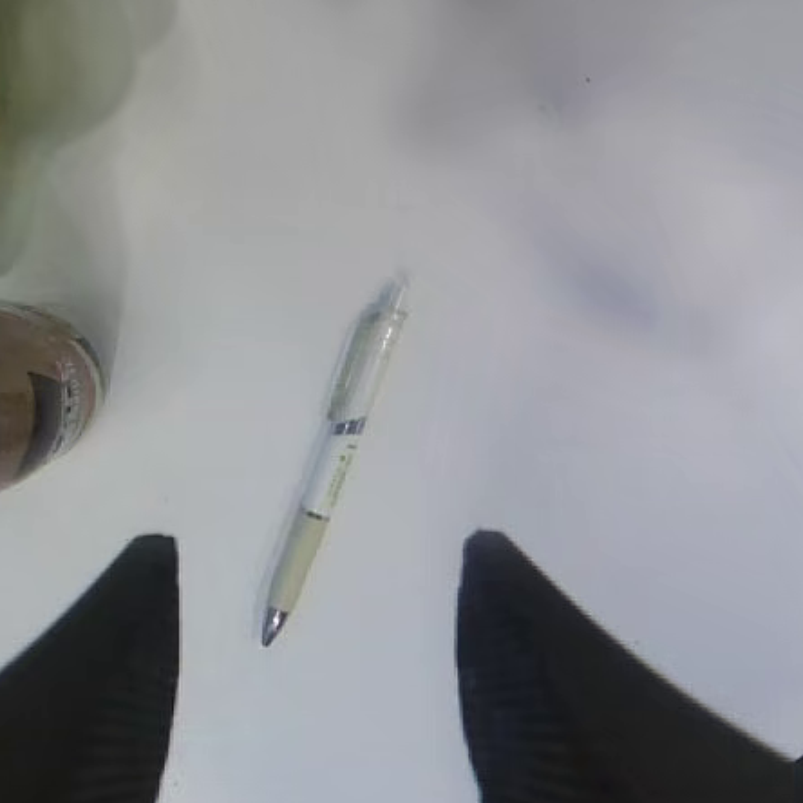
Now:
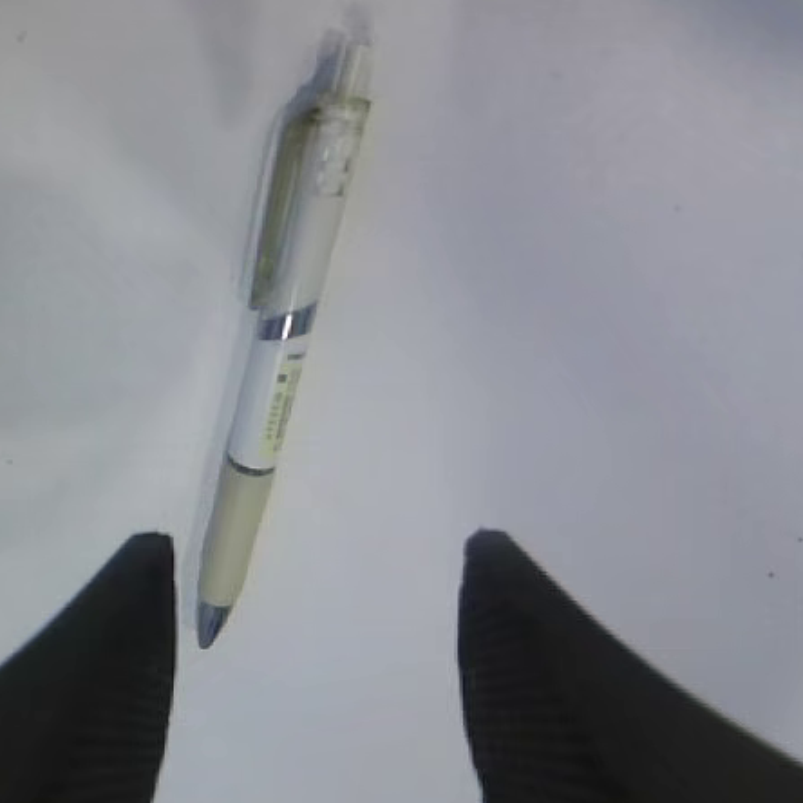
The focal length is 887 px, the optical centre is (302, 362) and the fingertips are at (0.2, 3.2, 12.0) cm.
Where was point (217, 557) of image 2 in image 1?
[285, 575]
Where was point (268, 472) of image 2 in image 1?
[325, 519]
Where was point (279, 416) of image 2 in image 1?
[337, 482]
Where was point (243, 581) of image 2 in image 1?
[300, 592]
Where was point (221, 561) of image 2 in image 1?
[287, 577]
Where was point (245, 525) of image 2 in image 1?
[305, 553]
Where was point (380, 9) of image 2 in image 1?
[415, 271]
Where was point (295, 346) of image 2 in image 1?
[351, 440]
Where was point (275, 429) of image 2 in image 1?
[334, 490]
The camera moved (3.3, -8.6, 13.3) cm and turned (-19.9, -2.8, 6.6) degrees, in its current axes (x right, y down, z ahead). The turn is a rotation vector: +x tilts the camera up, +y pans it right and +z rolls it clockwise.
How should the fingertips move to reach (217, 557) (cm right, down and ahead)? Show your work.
Match in image 1: (285, 575)
Lens distortion: small
With the camera's turn undone = (285, 575) rotated by (19.9, 2.8, -6.6) degrees = (335, 261)
Shift in y = 261 − 557 = -296 px
Pixels from centre = 261 − 362 = -101 px
Depth = (focal length × move down − pixels from centre × move ahead) / shift = (887 × (-8.6) − (-101) × 13.3) / (-296) = (-7628.2 − (-1343.3)) / (-296) = -6284.9 / (-296) = 21.2 cm
Right of the camera = (x − centre x) × depth / focal length = (217 − 302) × 21.2 / 887 = -2.0 cm
Down from the camera = (y − centre y) × depth / focal length = (557 − 362) × 21.2 / 887 = 4.7 cm
Offset = (right, down, depth) − fingertips = (-2.0, 4.7, 21.2) − (0.2, 3.2, 12.0) = (-2.2, 1.5, 9.2) cm
If I closed now, would that point be between the fingertips? no
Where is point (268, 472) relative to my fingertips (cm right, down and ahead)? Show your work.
Match in image 1: (325, 519)
Lens distortion: small
With the camera's turn undone = (325, 519) rotated by (19.9, 2.8, -6.6) degrees = (369, 202)
Shift in y = 202 − 472 = -270 px
Pixels from centre = 202 − 362 = -160 px
Depth = (focal length × move down − pixels from centre × move ahead) / shift = (887 × (-8.6) − (-160) × 13.3) / (-270) = (-7628.2 − (-2128)) / (-270) = -5500.2 / (-270) = 20.4 cm
Right of the camera = (x − centre x) × depth / focal length = (268 − 302) × 20.4 / 887 = -0.8 cm
Down from the camera = (y − centre y) × depth / focal length = (472 − 362) × 20.4 / 887 = 2.5 cm
Offset = (right, down, depth) − fingertips = (-0.8, 2.5, 20.4) − (0.2, 3.2, 12.0) = (-1.0, -0.7, 8.4) cm
If I closed now, would that point be between the fingertips? no
